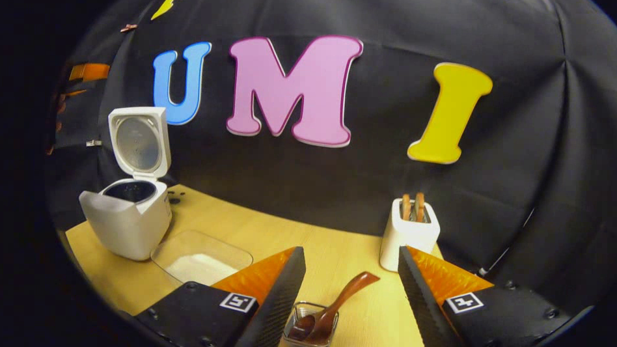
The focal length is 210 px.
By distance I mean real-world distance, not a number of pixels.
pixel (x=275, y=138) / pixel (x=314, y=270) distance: 0.402 m
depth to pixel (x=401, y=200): 0.546 m
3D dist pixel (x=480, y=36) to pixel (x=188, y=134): 0.942 m
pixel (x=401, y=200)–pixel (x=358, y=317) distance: 0.379 m
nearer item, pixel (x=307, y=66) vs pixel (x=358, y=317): pixel (x=358, y=317)
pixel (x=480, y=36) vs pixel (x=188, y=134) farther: pixel (x=188, y=134)
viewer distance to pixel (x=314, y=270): 0.479 m
